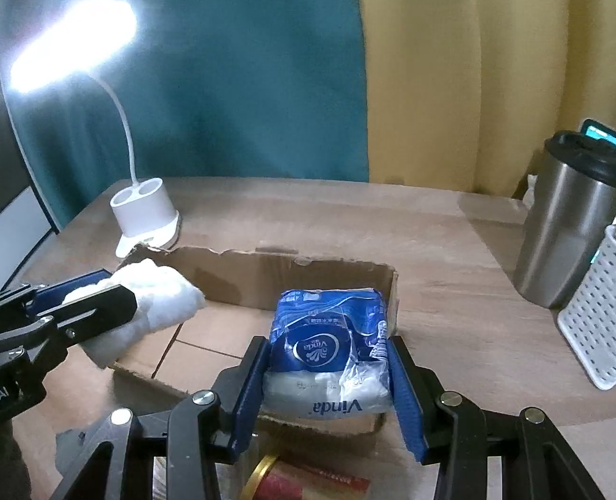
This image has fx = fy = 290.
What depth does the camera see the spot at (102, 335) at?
Its depth is about 4.4 in.
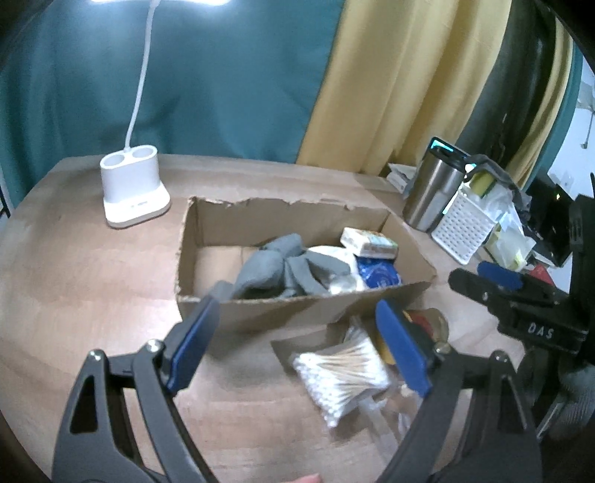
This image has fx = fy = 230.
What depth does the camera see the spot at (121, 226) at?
Its depth is about 9.1 in.
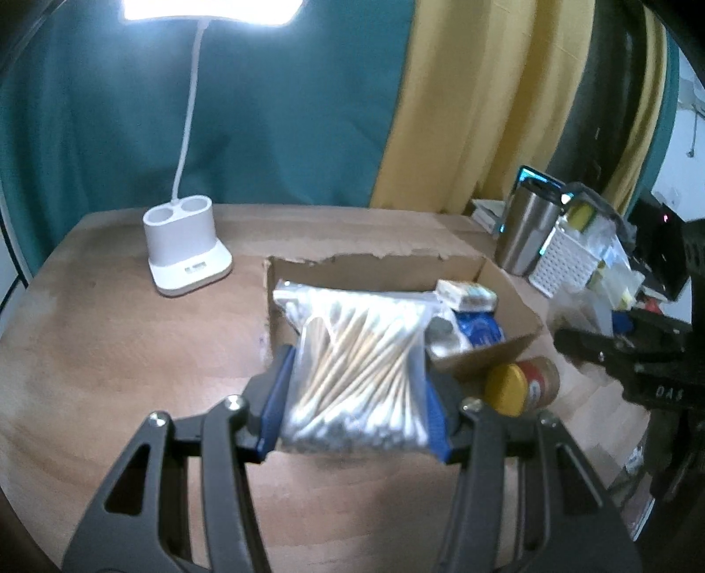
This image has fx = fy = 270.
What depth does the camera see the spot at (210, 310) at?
Its depth is about 10.0 in.
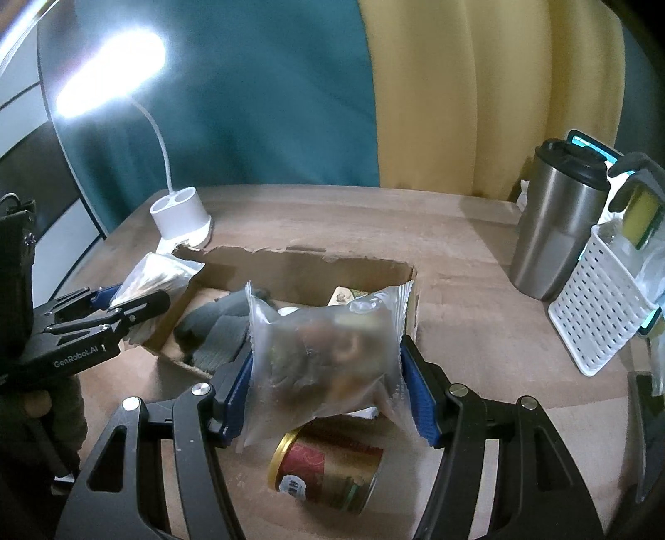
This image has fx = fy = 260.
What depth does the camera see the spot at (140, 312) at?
Its depth is about 5.7 in.
